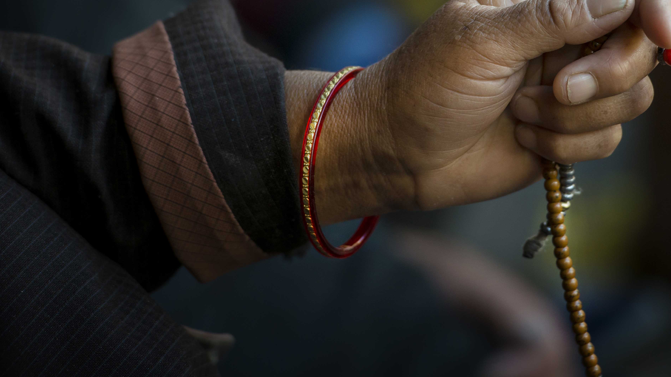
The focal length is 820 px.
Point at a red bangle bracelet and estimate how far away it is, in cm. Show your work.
Pixel: (309, 173)
Endpoints: (328, 80), (330, 256)
Span in the image = sqrt((330 - 328)^2 + (256 - 80)^2) = 176 px
True span ≈ 8.1 cm
Distance from the camera = focal length * true span / span in the image = 820 * 8.1 / 176 = 37.7 cm
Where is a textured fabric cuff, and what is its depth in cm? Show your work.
Pixel: (239, 121)
Endpoints: (198, 0), (284, 251)
Span in the image = sqrt((284 - 198)^2 + (251 - 0)^2) = 265 px
True span ≈ 11.9 cm
Distance from the camera = focal length * true span / span in the image = 820 * 11.9 / 265 = 36.8 cm
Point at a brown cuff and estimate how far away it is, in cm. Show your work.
Pixel: (176, 159)
Endpoints: (129, 38), (219, 274)
Span in the image = sqrt((219 - 129)^2 + (274 - 38)^2) = 253 px
True span ≈ 11.3 cm
Distance from the camera = focal length * true span / span in the image = 820 * 11.3 / 253 = 36.6 cm
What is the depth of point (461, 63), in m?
0.347
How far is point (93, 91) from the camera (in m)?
0.364
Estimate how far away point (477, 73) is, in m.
0.350
